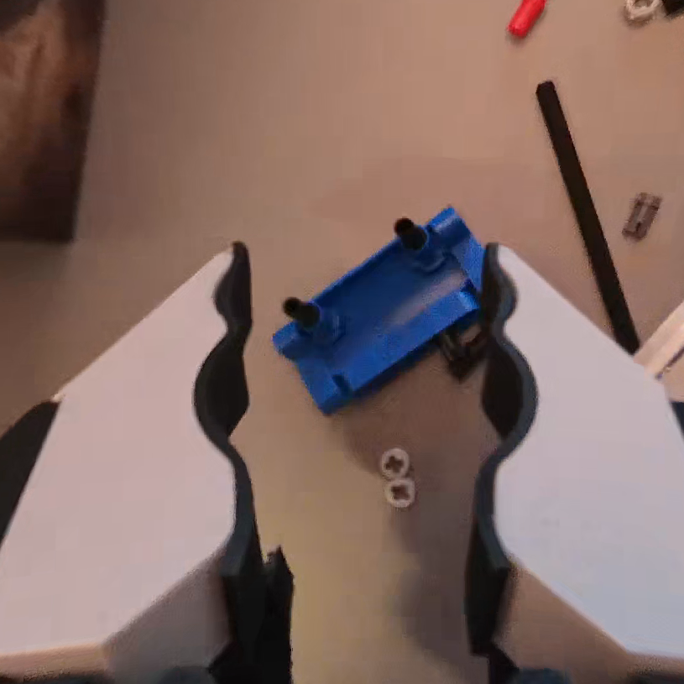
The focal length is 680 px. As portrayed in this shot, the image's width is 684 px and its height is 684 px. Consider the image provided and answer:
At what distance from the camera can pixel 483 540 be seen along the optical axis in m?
0.07

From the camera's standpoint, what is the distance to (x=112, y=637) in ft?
0.21

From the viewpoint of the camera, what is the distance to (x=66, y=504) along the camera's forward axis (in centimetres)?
7.9

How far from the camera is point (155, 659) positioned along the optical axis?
0.220 ft

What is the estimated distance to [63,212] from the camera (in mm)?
186

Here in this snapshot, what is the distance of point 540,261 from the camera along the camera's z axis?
0.541 ft

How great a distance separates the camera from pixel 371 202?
0.567ft

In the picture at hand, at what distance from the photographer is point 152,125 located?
0.18 metres
